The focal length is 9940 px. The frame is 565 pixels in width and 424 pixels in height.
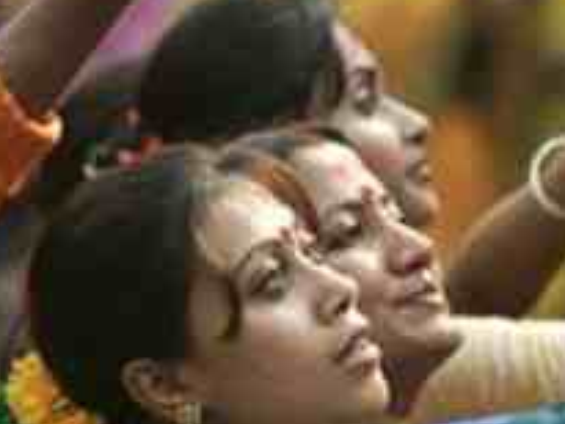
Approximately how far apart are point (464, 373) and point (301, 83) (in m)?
0.47

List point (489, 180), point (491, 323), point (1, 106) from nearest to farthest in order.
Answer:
point (1, 106)
point (491, 323)
point (489, 180)

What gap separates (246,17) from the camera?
11.7 m

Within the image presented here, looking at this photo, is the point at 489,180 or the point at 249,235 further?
the point at 489,180

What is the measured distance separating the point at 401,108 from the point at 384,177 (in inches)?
12.2

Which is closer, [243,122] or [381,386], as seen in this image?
[381,386]

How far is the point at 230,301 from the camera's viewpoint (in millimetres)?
9407

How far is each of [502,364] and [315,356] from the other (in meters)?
2.06

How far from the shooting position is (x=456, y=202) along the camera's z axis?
793 inches

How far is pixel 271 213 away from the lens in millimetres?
9524

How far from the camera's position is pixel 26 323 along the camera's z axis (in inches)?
398

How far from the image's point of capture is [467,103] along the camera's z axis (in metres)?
20.4

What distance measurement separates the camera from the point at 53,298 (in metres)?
9.52

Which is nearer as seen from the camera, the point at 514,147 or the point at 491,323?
the point at 491,323

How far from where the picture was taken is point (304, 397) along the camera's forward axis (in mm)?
9329

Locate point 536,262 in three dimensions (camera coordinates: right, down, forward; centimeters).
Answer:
(31, 6, 1219)

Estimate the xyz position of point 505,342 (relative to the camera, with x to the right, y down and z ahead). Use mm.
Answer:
(256, 150, 11396)

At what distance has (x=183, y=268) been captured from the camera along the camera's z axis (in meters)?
9.42

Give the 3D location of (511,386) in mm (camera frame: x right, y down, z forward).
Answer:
(262, 200, 11381)

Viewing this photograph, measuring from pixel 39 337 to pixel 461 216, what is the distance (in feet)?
34.2

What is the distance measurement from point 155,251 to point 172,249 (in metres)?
0.02

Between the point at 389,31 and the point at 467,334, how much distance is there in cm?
866

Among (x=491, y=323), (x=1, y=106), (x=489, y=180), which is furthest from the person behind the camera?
(x=489, y=180)
